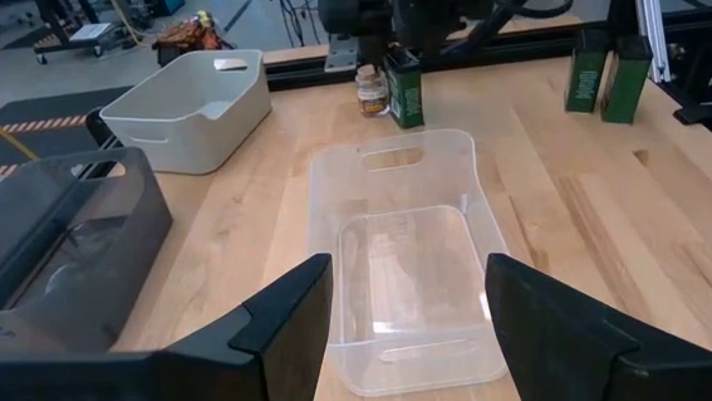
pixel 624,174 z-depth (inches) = 16
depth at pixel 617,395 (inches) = 2
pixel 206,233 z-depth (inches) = 17
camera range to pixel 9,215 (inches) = 16
